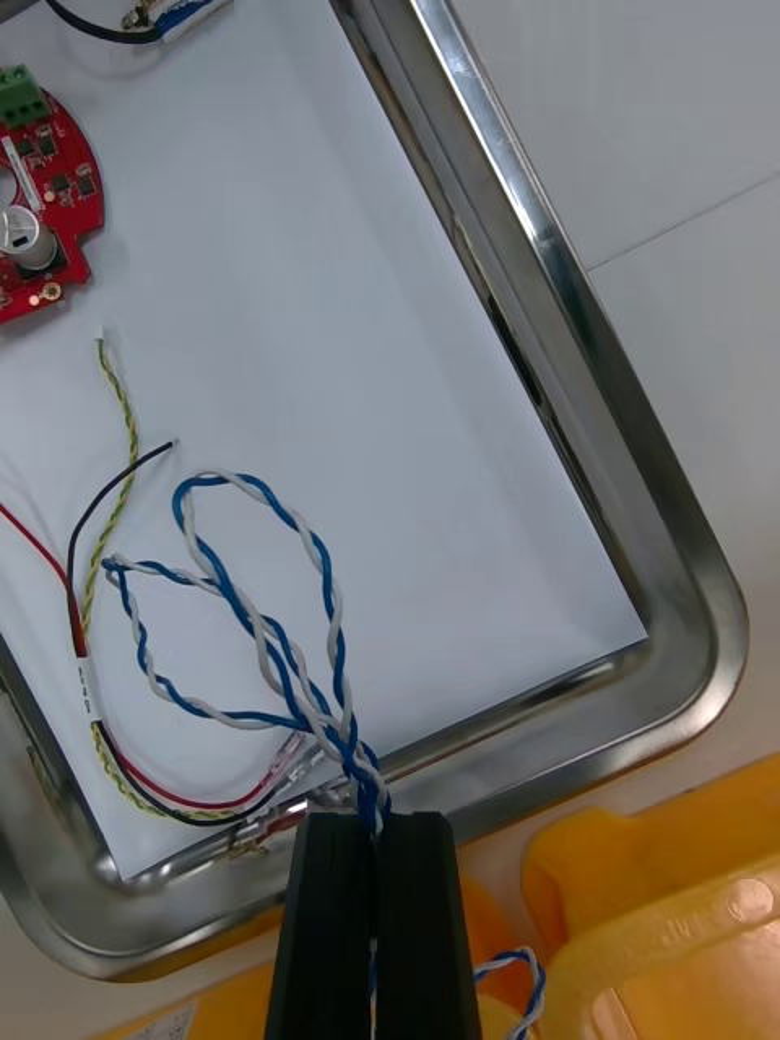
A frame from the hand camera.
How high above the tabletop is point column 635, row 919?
Approximately 6.8 centimeters.
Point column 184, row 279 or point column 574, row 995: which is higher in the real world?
Point column 574, row 995.
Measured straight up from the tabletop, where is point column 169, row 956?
Approximately 3.2 centimeters.
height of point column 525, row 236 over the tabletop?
Approximately 2.9 centimeters.
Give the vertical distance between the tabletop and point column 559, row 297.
Approximately 3.0 centimeters.
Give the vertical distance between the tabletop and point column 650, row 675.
Approximately 1.7 centimeters.
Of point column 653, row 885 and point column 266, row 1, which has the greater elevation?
Point column 653, row 885.
